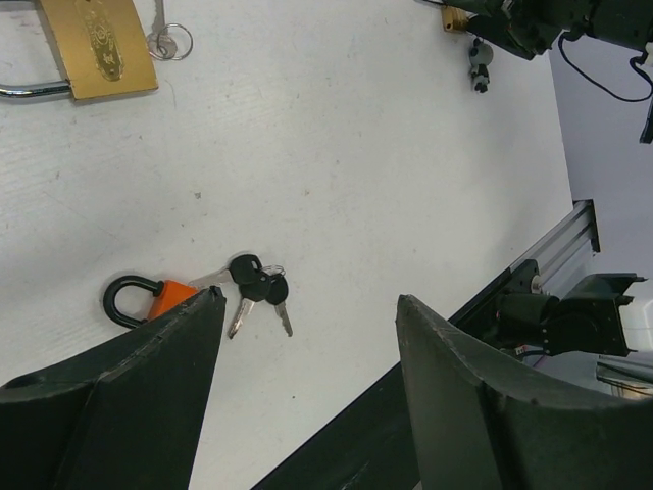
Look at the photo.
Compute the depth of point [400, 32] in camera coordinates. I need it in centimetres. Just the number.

43.5

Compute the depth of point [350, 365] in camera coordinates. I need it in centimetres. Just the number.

40.1

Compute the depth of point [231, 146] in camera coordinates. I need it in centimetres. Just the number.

32.3

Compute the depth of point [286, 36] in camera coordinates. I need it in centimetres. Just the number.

35.1

